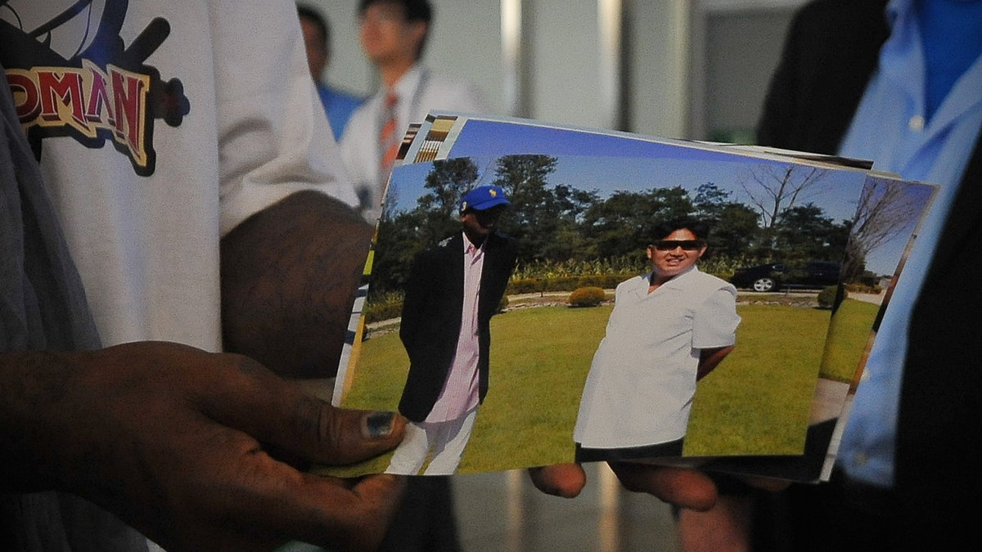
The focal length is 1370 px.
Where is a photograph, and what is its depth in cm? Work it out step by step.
Location: (598, 307)
Edge pixels: (362, 338), (838, 275)
Span in the image = sqrt((838 - 362)^2 + (338 - 275)^2) = 480 px
Actual span: about 13.5 cm
Distance = focal length * actual span / span in the image = 1370 * 13.5 / 480 = 38.5 cm
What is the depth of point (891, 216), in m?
0.40
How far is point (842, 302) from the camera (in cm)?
40.3
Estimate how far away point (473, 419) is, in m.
0.38
